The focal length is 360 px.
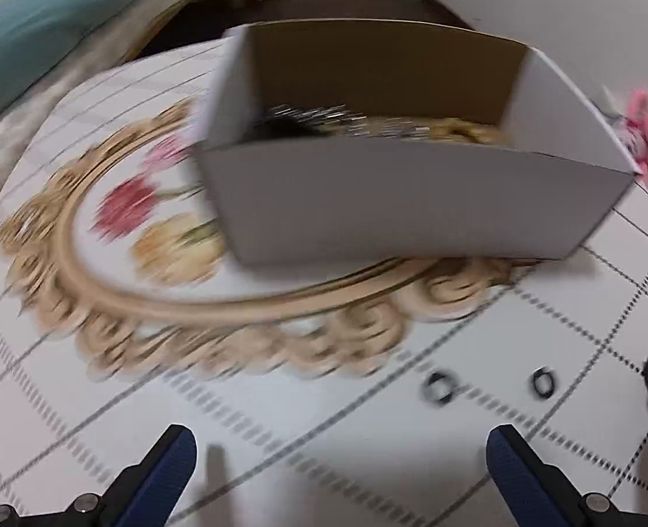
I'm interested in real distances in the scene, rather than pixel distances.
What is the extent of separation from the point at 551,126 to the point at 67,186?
312 mm

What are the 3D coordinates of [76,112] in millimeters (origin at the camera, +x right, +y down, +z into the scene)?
(-241, -161, 264)

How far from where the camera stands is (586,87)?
689mm

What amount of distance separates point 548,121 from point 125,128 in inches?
11.36

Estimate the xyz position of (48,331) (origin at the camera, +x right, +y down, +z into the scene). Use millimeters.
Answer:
(-147, 28, 144)

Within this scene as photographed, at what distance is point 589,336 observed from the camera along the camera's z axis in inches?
5.44

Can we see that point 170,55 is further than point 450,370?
Yes

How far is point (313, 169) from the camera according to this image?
0.112 m

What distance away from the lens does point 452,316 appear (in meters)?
0.145

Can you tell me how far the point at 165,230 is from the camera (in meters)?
0.174

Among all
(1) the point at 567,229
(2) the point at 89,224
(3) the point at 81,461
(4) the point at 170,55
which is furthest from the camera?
(4) the point at 170,55

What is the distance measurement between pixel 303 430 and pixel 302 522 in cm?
3.6

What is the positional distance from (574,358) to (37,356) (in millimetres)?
271

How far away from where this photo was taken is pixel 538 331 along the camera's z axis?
14.0 centimetres

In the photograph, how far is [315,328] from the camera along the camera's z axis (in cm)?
14.3

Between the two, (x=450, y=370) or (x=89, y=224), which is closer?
(x=450, y=370)

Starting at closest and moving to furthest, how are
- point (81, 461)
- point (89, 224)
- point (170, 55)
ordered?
point (81, 461) < point (89, 224) < point (170, 55)

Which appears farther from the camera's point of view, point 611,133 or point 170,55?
point 170,55

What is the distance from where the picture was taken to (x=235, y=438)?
0.393 ft

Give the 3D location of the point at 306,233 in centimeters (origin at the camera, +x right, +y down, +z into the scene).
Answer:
(-0.7, -1.2, 14.1)

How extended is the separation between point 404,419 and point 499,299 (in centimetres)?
7.2

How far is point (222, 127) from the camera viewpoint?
0.421ft

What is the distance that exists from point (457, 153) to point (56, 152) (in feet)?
0.996
